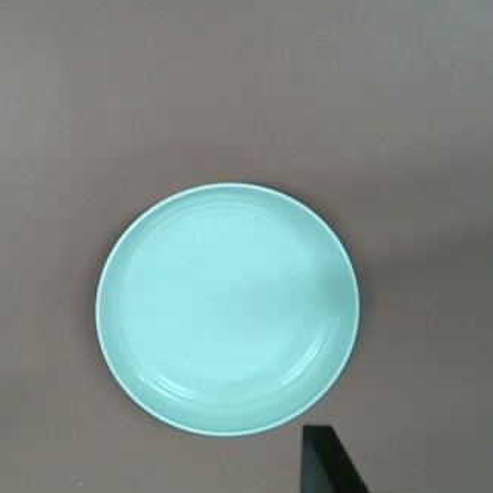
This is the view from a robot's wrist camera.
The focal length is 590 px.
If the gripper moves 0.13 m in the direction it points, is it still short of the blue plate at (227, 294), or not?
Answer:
yep
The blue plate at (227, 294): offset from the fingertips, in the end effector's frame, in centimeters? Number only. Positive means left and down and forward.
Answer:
(-5.6, 3.2, 29.6)
